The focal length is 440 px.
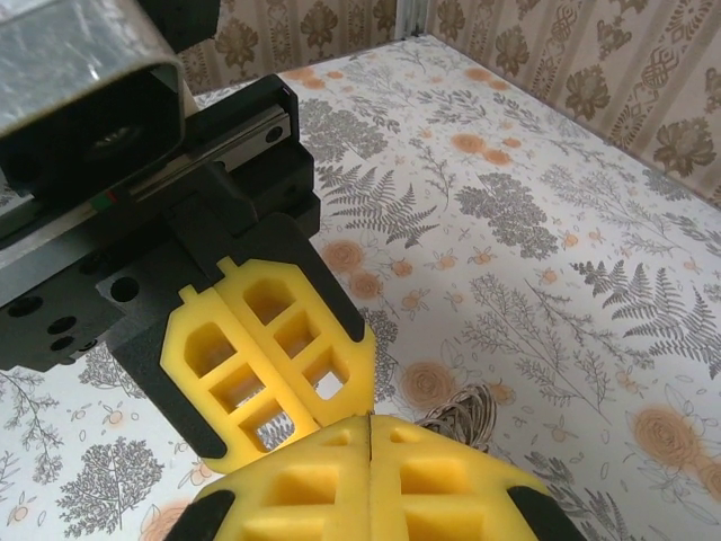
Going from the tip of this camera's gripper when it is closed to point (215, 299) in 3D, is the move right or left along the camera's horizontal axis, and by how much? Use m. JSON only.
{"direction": "left", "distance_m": 0.037}

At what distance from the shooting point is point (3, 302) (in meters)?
0.094

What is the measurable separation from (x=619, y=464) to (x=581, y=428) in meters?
0.031

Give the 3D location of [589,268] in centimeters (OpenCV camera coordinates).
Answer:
(21.4, -0.1, 41.5)

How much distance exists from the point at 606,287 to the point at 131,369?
40.8cm

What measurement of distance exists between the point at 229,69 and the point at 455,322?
55.5 cm

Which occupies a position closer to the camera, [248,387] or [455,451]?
[455,451]

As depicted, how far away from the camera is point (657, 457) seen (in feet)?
1.002

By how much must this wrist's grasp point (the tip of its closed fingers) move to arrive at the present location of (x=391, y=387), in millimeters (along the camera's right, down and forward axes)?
(20, 53, 242)

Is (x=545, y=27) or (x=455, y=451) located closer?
(x=455, y=451)

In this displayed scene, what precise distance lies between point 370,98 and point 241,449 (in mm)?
573

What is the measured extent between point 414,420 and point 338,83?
493mm

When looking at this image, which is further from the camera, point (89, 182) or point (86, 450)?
point (86, 450)

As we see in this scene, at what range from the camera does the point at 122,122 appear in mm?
74

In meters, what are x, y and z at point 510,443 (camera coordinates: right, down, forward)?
(0.104, 0.122, 0.309)

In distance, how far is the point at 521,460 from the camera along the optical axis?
30.2 cm

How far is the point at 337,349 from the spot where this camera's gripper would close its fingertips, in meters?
0.025

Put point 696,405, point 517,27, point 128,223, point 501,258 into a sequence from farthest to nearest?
1. point 517,27
2. point 501,258
3. point 696,405
4. point 128,223

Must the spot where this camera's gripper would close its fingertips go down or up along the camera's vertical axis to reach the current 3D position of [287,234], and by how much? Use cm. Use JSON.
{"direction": "up", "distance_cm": 4.5}

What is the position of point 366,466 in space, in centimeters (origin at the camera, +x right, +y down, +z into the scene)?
(0.0, 3.1, 6.9)

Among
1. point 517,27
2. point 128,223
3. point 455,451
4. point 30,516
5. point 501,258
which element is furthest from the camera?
point 517,27

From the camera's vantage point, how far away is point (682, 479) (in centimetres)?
29.6

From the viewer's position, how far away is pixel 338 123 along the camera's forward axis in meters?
0.562

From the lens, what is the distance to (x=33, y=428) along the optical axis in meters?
0.308

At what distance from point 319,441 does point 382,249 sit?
351 millimetres

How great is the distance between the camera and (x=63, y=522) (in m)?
0.272

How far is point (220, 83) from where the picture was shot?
691 mm
